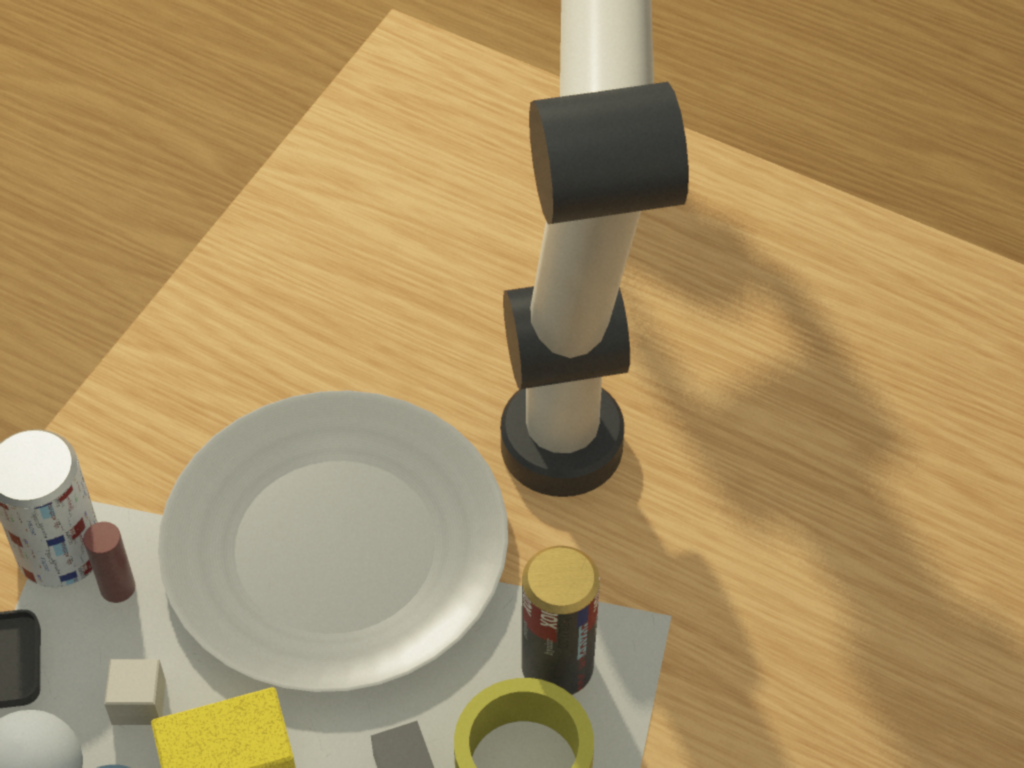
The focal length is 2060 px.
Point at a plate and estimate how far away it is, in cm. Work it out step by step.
Pixel: (333, 541)
Endpoints: (159, 541), (507, 541)
Apparent size = 507 - 159 = 348 px
Physical size ≈ 26.1 cm
Depth = focal length × physical size / apparent size = 2060 × 26.1 / 348 = 154.5 cm
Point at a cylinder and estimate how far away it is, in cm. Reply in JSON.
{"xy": [109, 561], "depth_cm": 148.8}
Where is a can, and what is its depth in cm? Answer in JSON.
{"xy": [45, 507], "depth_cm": 145.2}
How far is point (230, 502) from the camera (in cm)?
157.8
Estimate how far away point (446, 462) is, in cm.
159.2
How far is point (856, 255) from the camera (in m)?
1.728
